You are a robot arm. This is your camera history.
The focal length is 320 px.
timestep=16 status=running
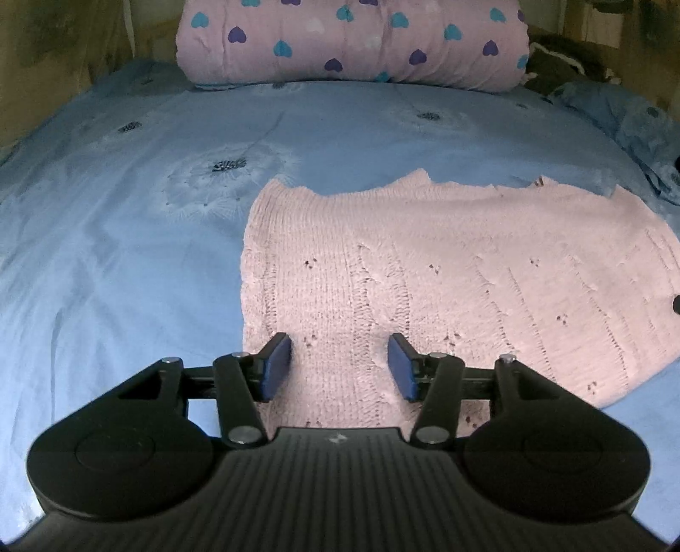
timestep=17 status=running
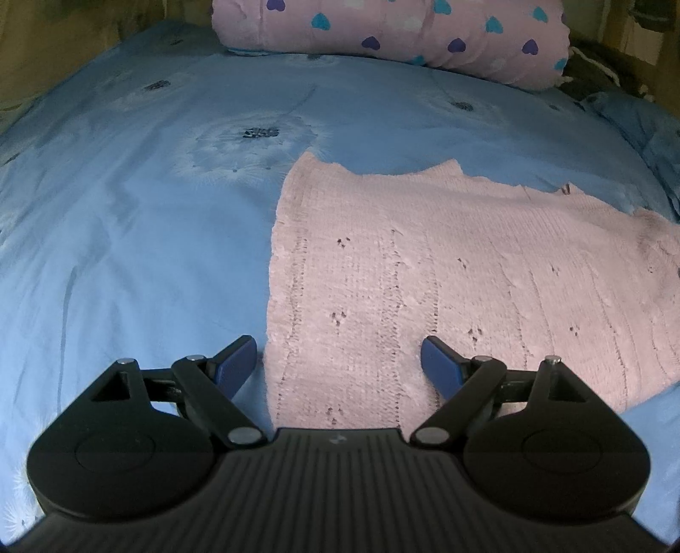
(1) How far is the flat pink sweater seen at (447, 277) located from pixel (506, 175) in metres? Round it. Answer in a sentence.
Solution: My estimate is 0.21m.
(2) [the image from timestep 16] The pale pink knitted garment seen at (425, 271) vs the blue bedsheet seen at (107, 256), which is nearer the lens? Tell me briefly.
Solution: Going with the pale pink knitted garment.
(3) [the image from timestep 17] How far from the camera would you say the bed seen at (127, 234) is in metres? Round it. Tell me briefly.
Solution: Close to 0.23m.
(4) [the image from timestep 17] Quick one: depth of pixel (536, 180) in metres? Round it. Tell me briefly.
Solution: Estimated at 0.32m.
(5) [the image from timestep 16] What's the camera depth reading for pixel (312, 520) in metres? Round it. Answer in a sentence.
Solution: It's roughly 0.04m from the lens.
